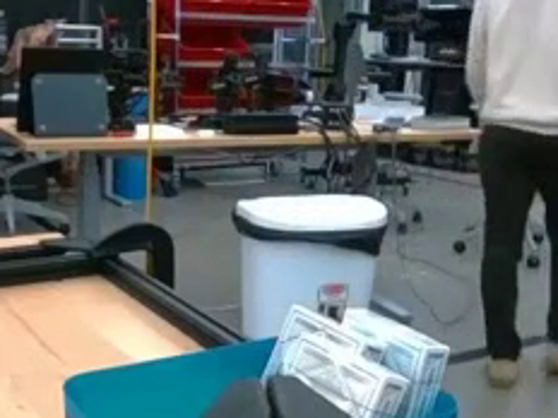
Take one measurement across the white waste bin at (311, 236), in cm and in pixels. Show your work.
Actual size ≈ 38.9 cm
Opposite edges: (241, 269), (375, 258)
Apparent size = √((375 - 241)² + (269 - 258)²) = 134 px
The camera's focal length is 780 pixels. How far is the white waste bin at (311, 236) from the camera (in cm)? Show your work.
Depth = focal length × actual size / apparent size = 780 × 38.9 / 134 = 226.4 cm
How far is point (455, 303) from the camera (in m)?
3.302
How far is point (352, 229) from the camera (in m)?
2.206
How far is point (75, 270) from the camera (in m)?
0.818
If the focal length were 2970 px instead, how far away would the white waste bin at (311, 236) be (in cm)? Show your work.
Depth = focal length × actual size / apparent size = 2970 × 38.9 / 134 = 862.2 cm
